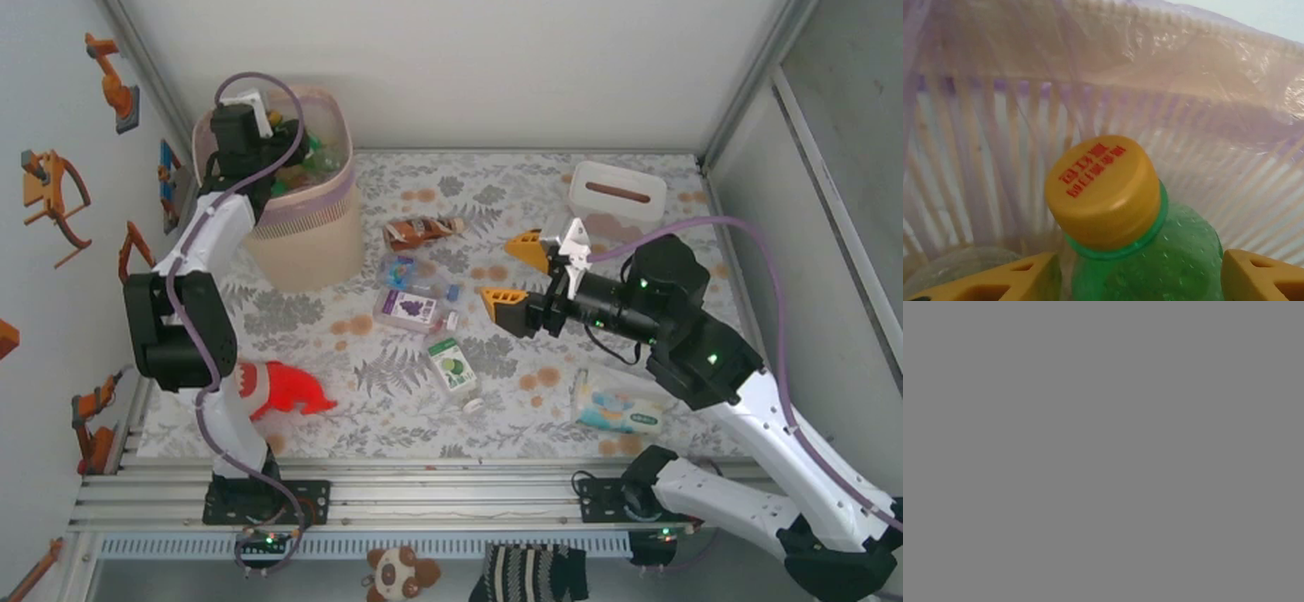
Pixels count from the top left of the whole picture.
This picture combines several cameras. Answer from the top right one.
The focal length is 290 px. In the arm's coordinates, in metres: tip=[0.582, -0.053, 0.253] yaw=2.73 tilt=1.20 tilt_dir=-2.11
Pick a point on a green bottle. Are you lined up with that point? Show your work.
Green bottle: at (1152, 286)
Where the gripper would land if lowered straight down: (1140, 265)
Error right in the image ~ 0.001 m
Error up in the image ~ -0.009 m
Image right, in the arm's axes = (cos(yaw), sin(yaw)) = (cos(2.73), sin(2.73)) = (-0.916, 0.400)
Image up, in the arm's axes = (-sin(yaw), cos(yaw)) = (-0.400, -0.916)
Move = error right * image right + error up * image up = 0.001 * (-0.916, 0.400) + (-0.009) * (-0.400, -0.916) = (0.003, 0.009) m
New position = tip + move = (0.582, -0.053) + (0.003, 0.009) = (0.585, -0.044) m
Length of the move = sqrt(0.003**2 + 0.009**2) = 0.009 m
Lined up (within 0.02 m)? 0.009 < 0.02, so yes
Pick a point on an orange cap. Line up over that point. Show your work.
Orange cap: at (1102, 191)
Where the gripper would land if lowered straight down: (1140, 265)
Error right in the image ~ -0.019 m
Error up in the image ~ 0.004 m
Image right, in the arm's axes = (cos(yaw), sin(yaw)) = (cos(2.73), sin(2.73)) = (-0.916, 0.400)
Image up, in the arm's axes = (-sin(yaw), cos(yaw)) = (-0.400, -0.916)
Move = error right * image right + error up * image up = -0.019 * (-0.916, 0.400) + 0.004 * (-0.400, -0.916) = (0.016, -0.011) m
New position = tip + move = (0.582, -0.053) + (0.016, -0.011) = (0.598, -0.064) m
Length of the move = sqrt(0.016**2 + (-0.011)**2) = 0.019 m
Lined up to begin with (within 0.02 m)? 0.019 < 0.02, so yes
